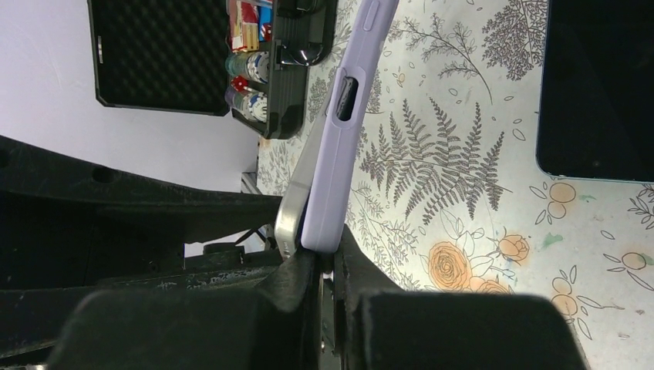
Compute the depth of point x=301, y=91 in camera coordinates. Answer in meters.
0.437

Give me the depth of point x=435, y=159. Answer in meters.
0.254

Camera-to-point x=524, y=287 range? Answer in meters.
0.198

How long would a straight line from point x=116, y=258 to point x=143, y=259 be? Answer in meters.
0.013

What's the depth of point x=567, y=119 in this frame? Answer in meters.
0.165

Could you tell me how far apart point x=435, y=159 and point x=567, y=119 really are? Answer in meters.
0.098

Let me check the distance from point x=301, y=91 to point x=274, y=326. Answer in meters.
0.425

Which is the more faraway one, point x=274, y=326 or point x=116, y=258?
point x=116, y=258

